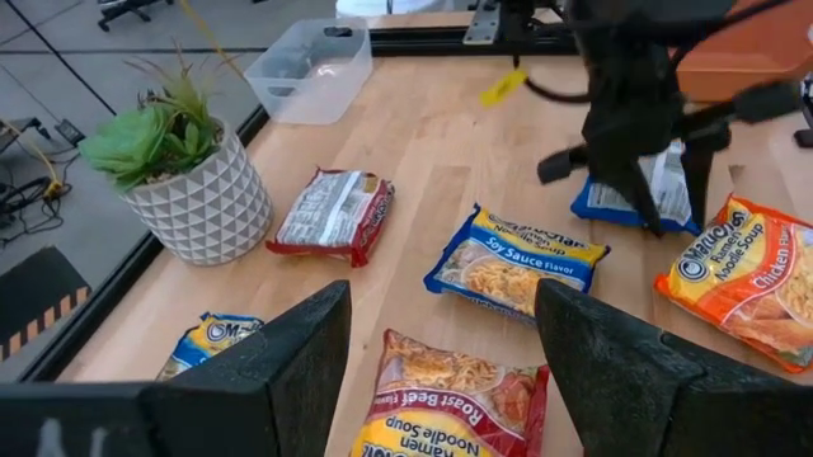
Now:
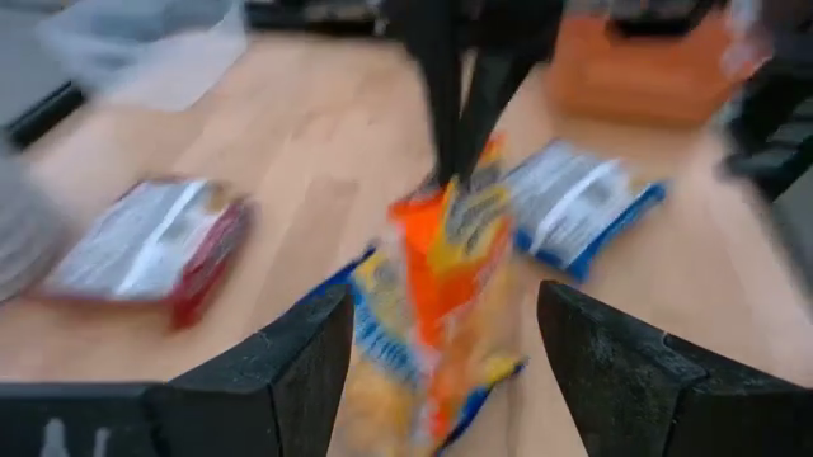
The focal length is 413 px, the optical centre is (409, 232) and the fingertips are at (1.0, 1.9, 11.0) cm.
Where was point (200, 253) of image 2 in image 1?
[366, 217]
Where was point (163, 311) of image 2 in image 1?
[345, 255]
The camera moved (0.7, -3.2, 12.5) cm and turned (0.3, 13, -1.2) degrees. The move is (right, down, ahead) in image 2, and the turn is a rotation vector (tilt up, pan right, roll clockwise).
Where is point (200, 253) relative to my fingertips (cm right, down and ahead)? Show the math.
Match in image 1: (366, 217)
Lens distortion: small
Corrected for the turn = (366, 217) rotated by (-0.3, -13, 1.2) degrees = (268, 216)
Parallax in x = 268 - 200 = 68 px
Pixels from centre = 268 - 409 = -141 px
Depth = (focal length × move right - pixels from centre × move ahead) / parallax = (413 × 0.7 - (-141) × 12.5) / 68 = (289.1 - (-1762.5)) / 68 = 2051.6 / 68 = 30.2 cm
Right of the camera ≈ -15.5 cm
Down from the camera ≈ 1.5 cm
From the fingertips = (right, down, depth) - fingertips = (-15.5, 1.5, 30.2) - (1.0, 1.9, 11.0) = (-16.5, -0.4, 19.2) cm
Would the fingertips close on that exact spot? no
